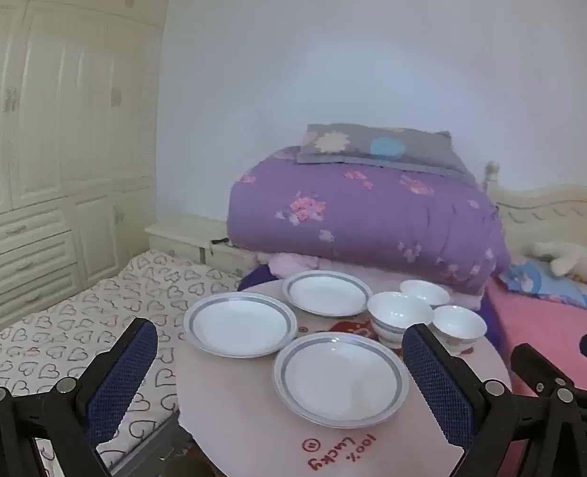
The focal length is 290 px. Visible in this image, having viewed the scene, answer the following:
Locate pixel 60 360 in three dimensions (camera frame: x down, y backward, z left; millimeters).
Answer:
(427, -717, 804)

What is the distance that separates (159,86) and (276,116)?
1.081 metres

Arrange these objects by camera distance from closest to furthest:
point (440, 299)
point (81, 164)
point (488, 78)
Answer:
point (440, 299)
point (488, 78)
point (81, 164)

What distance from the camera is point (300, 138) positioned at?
1.652 meters

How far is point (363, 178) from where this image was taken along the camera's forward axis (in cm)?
96.1

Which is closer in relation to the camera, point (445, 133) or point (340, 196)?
point (340, 196)

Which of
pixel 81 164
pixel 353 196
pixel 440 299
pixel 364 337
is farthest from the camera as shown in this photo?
pixel 81 164

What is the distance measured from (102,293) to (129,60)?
5.530ft

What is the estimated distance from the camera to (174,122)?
1950 mm

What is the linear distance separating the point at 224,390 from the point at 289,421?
8.7cm

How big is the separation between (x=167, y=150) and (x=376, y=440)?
88.70 inches

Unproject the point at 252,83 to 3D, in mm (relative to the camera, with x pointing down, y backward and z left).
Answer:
(-978, -1660, 246)

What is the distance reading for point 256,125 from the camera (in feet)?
5.675

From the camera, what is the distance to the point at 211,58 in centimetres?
171.1

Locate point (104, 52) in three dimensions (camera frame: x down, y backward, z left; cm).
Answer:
(-130.0, -142.1, 128.9)

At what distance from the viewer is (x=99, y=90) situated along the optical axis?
1.490 meters

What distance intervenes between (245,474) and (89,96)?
2.130m

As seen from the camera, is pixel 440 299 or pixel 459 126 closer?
pixel 440 299

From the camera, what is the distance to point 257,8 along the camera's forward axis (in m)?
1.496

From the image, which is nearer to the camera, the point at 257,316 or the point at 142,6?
the point at 257,316

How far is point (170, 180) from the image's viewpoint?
6.870 ft

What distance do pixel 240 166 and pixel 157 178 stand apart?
0.795 m

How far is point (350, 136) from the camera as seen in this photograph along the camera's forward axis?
1.152 metres
